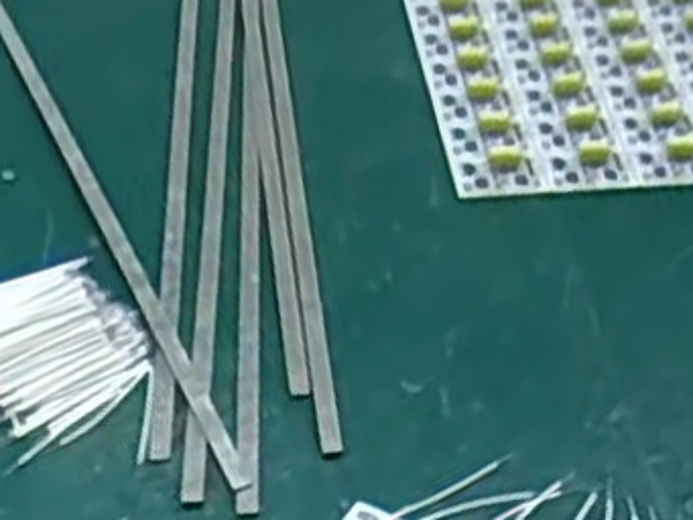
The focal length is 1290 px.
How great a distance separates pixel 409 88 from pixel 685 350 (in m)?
0.18

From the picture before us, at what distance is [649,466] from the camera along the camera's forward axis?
0.39m

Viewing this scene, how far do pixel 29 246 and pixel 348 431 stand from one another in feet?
0.46

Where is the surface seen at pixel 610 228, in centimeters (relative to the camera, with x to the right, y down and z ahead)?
(9.9, -1.2, 48.3)

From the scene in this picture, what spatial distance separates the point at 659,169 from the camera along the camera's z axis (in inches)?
19.85

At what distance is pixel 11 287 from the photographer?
1.436 feet

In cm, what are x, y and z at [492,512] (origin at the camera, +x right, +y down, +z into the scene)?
(4.3, 7.4, 37.1)

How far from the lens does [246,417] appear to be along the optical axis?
399 millimetres

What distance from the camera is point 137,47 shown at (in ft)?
1.84

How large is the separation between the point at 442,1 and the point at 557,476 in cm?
27.7

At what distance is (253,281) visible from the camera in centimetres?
44.9

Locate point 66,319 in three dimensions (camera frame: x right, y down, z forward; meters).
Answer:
(-0.089, 0.020, 0.421)

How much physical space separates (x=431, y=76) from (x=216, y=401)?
0.20 meters

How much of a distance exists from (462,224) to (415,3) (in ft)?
0.51

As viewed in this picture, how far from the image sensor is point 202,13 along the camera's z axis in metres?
0.58

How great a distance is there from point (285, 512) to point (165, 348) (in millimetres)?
77

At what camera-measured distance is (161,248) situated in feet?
1.50

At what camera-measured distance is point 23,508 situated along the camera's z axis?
374mm
